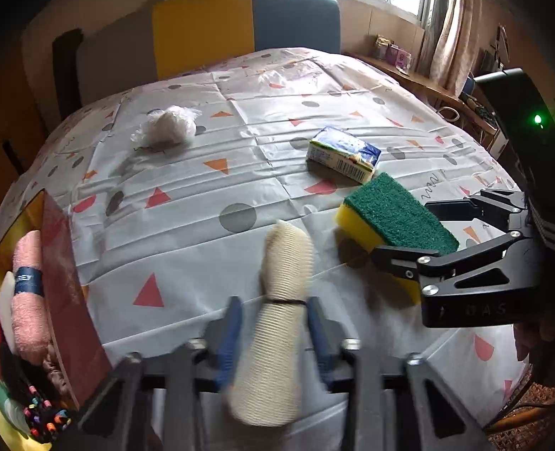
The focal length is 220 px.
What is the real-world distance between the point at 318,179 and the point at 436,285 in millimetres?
160

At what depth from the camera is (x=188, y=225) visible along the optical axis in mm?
171

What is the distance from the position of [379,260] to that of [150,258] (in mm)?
171

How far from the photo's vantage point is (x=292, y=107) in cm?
32.6

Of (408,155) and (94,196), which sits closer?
(94,196)

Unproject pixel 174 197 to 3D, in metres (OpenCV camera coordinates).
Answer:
(-0.097, -0.028, 0.189)

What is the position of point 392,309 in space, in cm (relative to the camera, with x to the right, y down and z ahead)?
(8.6, 6.0, 13.7)

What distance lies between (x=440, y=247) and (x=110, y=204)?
31.6 cm

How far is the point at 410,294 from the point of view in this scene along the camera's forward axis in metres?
0.143

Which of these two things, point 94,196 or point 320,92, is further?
point 320,92

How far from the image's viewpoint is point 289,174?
0.219m

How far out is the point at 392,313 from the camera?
13.6cm

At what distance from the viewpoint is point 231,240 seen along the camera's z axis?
0.166 metres

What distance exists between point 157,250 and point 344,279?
0.146 metres

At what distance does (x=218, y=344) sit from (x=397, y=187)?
0.179m

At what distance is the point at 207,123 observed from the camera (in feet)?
0.926

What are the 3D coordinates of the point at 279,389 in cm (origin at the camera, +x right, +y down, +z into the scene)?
(0.1, 6.6, 7.0)

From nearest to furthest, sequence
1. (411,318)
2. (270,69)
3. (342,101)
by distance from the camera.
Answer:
(411,318), (342,101), (270,69)

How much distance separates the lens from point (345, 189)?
0.212 m

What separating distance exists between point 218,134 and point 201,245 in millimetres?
170

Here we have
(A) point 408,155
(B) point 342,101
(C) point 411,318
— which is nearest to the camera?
(C) point 411,318

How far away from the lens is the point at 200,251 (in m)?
0.158

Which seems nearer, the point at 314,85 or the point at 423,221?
the point at 423,221
